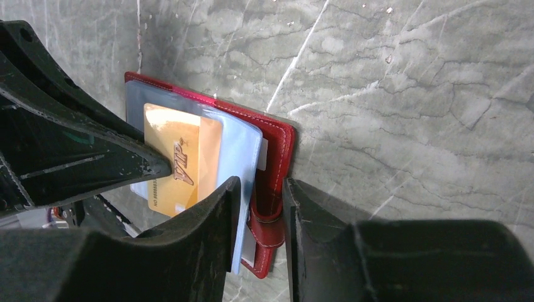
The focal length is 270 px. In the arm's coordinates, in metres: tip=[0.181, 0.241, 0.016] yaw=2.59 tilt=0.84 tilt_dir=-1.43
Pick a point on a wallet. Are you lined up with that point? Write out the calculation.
Wallet: pixel (266, 223)
Where the gripper would land if lowered vertically: (267, 180)
Offset right in the picture: about 0.002 m
Offset up in the picture: about -0.024 m
Picture right, in the arm's axes = (cos(yaw), sin(yaw)) = (cos(2.59), sin(2.59)) = (-0.852, 0.524)
Picture up, in the arm's axes = (-sin(yaw), cos(yaw)) = (-0.524, -0.852)
Move = offset right * picture right + offset up * picture up = 0.002 * (-0.852, 0.524) + (-0.024) * (-0.524, -0.852) = (0.011, 0.021) m
New position = tip + move = (0.181, 0.241) + (0.011, 0.021) = (0.192, 0.262) m
Length of the move = sqrt(0.011^2 + 0.021^2) = 0.024 m
Lined up (within 0.02 m)? 0.024 >= 0.02, so no
